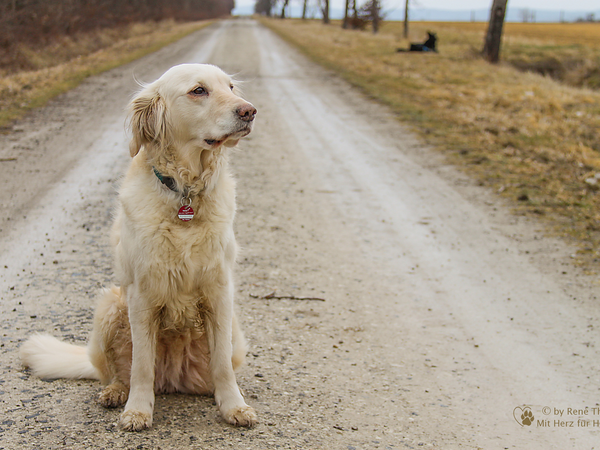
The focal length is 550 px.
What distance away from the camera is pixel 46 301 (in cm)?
451

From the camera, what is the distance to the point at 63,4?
23.3 metres

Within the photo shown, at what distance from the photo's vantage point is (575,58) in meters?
25.1

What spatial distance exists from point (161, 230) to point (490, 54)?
19.5 meters

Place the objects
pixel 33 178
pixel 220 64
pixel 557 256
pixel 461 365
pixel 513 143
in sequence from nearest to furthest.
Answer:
pixel 461 365 → pixel 557 256 → pixel 33 178 → pixel 513 143 → pixel 220 64

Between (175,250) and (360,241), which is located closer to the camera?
(175,250)

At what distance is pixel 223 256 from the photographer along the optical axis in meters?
3.05

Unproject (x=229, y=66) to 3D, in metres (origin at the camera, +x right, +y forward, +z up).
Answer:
(-2.36, 18.56, 5.34)

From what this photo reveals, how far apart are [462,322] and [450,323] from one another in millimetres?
121

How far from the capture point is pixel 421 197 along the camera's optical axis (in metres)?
7.66

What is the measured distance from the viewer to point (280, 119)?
11.8 metres

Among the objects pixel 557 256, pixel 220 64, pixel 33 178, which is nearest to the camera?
pixel 557 256

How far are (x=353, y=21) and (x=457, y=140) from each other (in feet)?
117

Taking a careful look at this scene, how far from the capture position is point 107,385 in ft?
11.1

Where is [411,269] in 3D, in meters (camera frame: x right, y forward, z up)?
(1.14, 5.66, -0.46)

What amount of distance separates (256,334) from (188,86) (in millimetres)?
2114

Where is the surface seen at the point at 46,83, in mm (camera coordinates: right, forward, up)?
(-6281, 13638, 3508)

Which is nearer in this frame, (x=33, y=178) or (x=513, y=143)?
(x=33, y=178)

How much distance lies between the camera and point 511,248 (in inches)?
243

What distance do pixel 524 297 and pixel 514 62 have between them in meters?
21.3

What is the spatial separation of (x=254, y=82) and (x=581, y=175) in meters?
10.1

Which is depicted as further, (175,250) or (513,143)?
(513,143)

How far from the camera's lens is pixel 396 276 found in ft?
18.1
